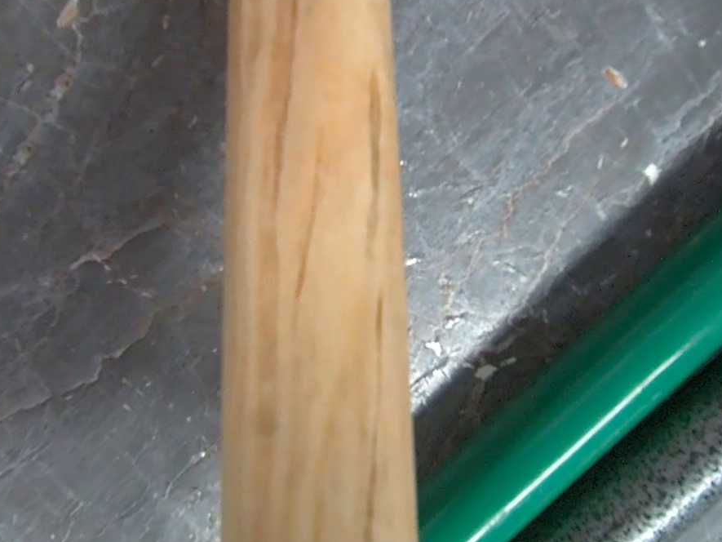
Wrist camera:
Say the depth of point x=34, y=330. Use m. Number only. 0.123
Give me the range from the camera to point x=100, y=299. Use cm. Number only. 12.5
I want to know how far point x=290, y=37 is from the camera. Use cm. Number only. 7.5
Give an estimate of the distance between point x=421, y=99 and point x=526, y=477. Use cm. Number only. 8.6
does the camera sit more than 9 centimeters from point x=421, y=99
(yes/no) Yes.
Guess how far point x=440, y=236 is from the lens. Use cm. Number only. 13.9
